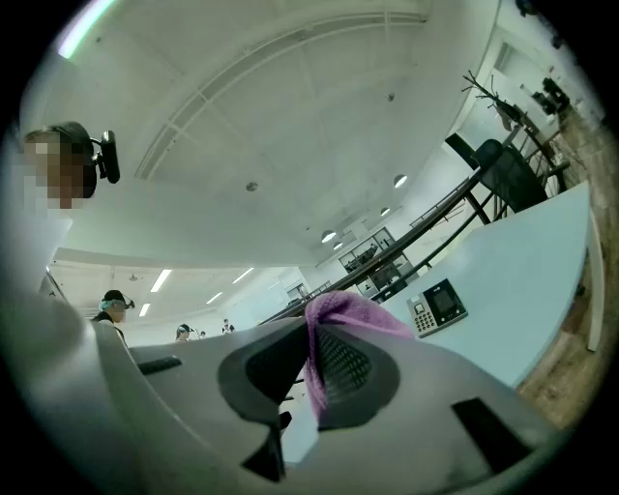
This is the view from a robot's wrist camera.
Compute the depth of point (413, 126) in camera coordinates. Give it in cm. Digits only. 270.7
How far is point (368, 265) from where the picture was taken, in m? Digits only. 0.963
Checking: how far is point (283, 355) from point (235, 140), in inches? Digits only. 115.4
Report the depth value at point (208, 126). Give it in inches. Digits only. 62.2
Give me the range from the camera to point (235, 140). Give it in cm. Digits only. 200.6
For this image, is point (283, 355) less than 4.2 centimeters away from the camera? no
